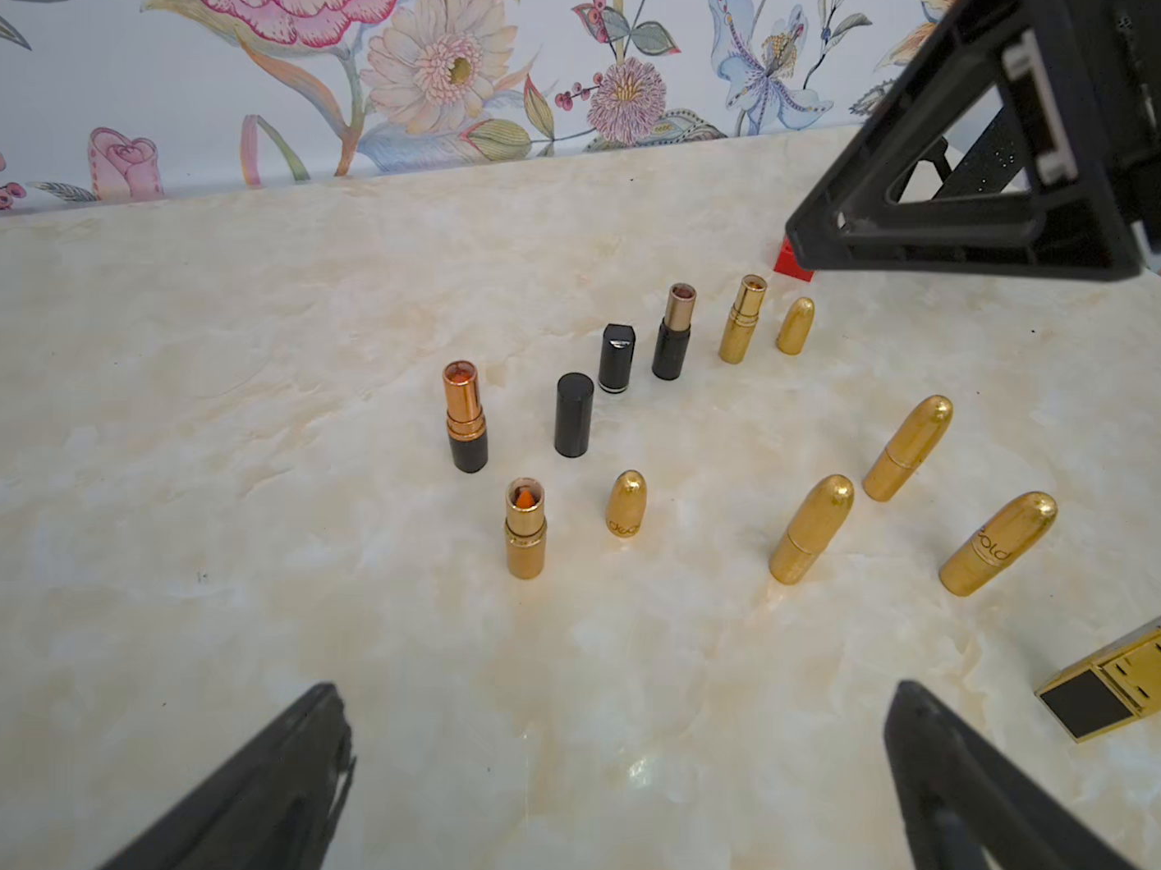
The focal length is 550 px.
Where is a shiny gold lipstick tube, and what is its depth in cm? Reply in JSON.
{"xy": [1023, 520], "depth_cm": 25.1}
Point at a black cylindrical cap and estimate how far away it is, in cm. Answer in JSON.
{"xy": [574, 390], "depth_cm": 29.5}
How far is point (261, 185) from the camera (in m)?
0.50
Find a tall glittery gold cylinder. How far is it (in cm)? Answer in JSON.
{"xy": [750, 298], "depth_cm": 35.7}
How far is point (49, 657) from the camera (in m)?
0.23
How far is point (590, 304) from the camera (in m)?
0.41
